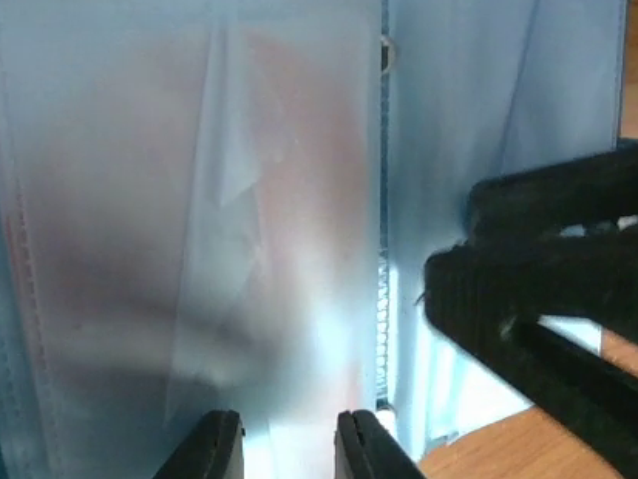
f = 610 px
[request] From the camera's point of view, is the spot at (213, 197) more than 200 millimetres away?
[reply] No.
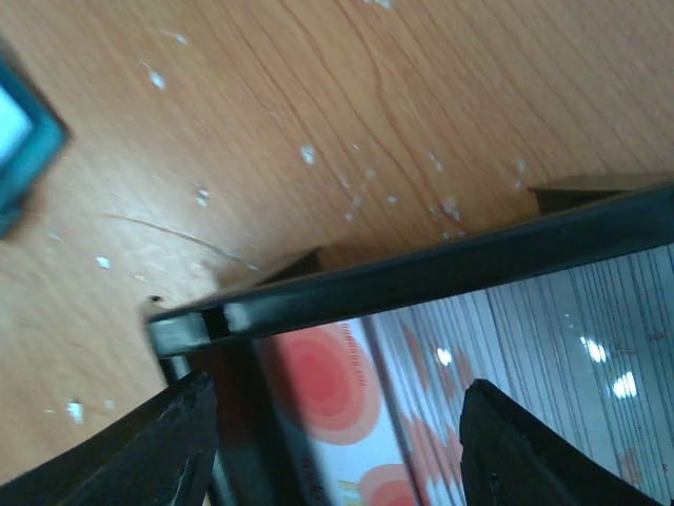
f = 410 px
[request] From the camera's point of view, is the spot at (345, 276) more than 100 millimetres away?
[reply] No.
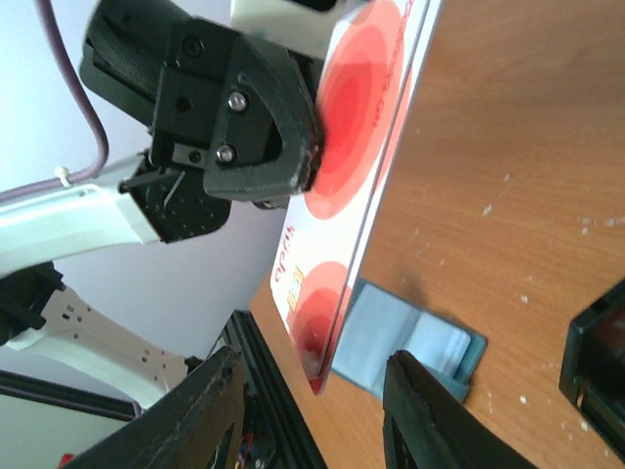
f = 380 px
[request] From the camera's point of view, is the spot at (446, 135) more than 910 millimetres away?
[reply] No.
